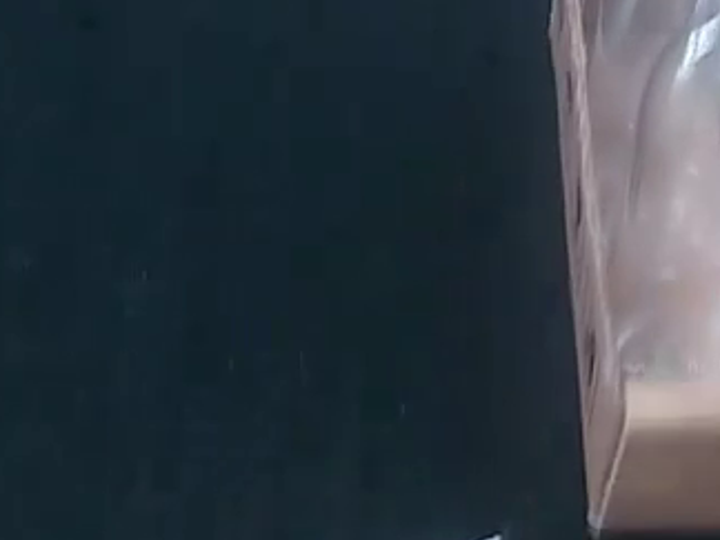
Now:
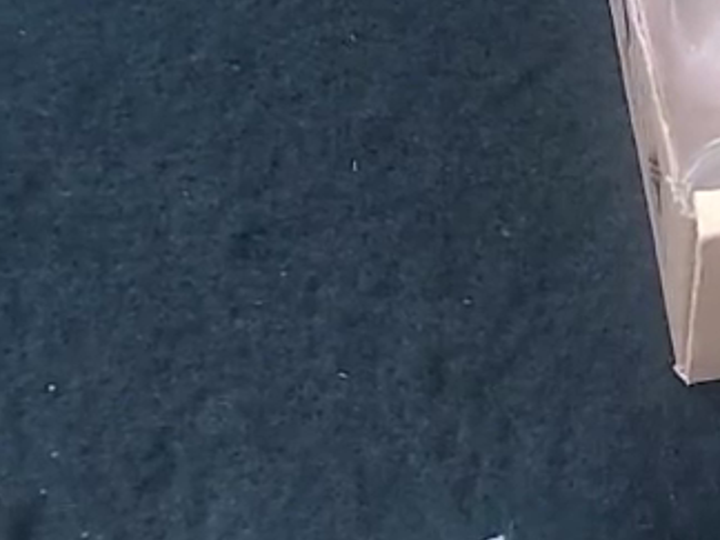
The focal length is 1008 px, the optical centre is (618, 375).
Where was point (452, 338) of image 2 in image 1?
[378, 464]
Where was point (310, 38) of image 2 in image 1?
[272, 155]
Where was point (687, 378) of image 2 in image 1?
[598, 528]
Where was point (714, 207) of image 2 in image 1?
[643, 397]
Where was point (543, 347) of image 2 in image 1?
[465, 482]
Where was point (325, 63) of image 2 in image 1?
[285, 181]
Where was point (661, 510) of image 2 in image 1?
out of view
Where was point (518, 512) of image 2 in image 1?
out of view
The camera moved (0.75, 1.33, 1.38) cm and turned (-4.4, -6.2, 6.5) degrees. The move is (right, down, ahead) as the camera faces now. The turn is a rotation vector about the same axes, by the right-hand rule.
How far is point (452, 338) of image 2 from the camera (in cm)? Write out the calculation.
Match in image 1: (378, 464)
Lens distortion: small
With the camera's turn undone = (378, 464) rotated by (4.4, 6.2, -6.5) degrees = (498, 405)
Parallax in y = 405 - 338 = 67 px
Pixels from centre = 405 - 375 = 30 px
Depth = (focal length * move down - pixels from centre * move ahead) / parallax = (1008 * 1.33 - 30 * 1.38) / 67 = (1340.64 - 41.4) / 67 = 1299.24 / 67 = 19.4 cm
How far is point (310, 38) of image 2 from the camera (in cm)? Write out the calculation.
Match in image 1: (272, 155)
Lens distortion: small
With the camera's turn undone = (272, 155) rotated by (4.4, 6.2, -6.5) degrees = (358, 115)
Parallax in y = 115 - 38 = 77 px
Pixels from centre = 115 - 375 = -260 px
Depth = (focal length * move down - pixels from centre * move ahead) / parallax = (1008 * 1.33 - (-260) * 1.38) / 77 = (1340.64 - (-358.8)) / 77 = 1699.44 / 77 = 22.1 cm
